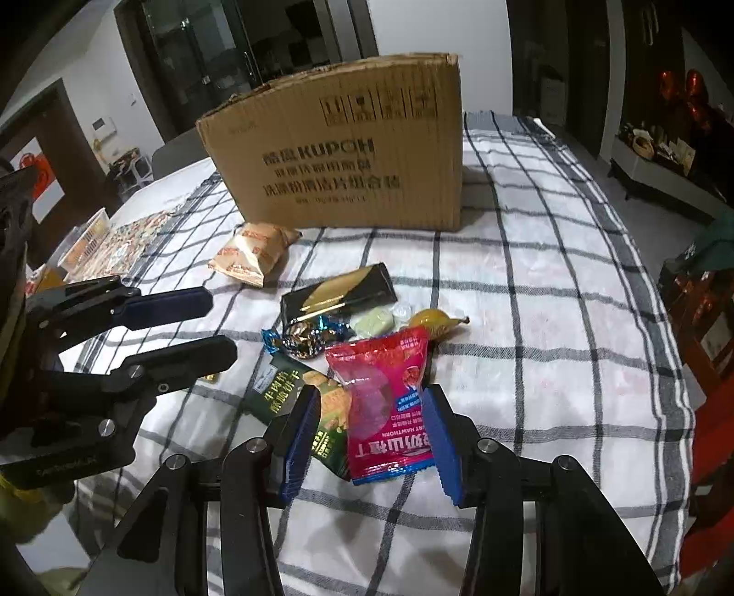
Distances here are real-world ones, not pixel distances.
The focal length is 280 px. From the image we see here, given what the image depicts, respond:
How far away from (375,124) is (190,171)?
78.1cm

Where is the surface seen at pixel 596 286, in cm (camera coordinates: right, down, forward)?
(18.5, -2.4, 17.8)

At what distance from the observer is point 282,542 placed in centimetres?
12.1

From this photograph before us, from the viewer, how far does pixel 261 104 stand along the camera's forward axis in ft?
0.536

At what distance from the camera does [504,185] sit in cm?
27.5

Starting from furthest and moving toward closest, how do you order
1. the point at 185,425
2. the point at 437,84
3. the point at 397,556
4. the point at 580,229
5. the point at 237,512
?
the point at 580,229 → the point at 185,425 → the point at 437,84 → the point at 397,556 → the point at 237,512

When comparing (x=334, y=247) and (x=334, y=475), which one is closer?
(x=334, y=475)

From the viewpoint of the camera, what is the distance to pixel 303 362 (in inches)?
7.53

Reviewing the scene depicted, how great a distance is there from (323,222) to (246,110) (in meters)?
0.135

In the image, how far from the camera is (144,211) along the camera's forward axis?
55.0 cm

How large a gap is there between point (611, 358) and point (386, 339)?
0.528ft

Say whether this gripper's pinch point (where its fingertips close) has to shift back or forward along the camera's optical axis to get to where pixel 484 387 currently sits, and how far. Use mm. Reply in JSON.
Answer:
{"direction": "forward", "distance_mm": 28}

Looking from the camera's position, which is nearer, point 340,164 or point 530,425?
point 530,425

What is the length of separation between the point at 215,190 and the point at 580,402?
1.975ft

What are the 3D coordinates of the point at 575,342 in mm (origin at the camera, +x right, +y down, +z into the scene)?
(141, 18, 158)

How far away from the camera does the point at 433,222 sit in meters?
0.236

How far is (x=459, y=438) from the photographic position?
80 millimetres

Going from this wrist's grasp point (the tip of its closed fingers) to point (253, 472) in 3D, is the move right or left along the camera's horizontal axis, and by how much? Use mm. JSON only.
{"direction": "left", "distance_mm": 34}

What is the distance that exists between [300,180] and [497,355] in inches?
8.43

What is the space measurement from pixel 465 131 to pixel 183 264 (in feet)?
1.598

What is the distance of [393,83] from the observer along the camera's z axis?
13.8cm

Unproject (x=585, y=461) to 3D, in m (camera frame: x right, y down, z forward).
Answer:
(0.125, 0.086, 0.114)

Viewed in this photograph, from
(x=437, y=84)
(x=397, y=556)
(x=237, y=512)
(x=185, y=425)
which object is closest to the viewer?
(x=237, y=512)

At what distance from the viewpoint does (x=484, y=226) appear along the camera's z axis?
0.239 meters

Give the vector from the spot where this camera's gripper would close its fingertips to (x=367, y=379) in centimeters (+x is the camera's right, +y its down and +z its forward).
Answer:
(-0.3, -0.3, 1.9)

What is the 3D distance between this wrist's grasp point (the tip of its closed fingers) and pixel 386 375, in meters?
0.018

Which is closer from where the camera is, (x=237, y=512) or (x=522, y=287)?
(x=237, y=512)
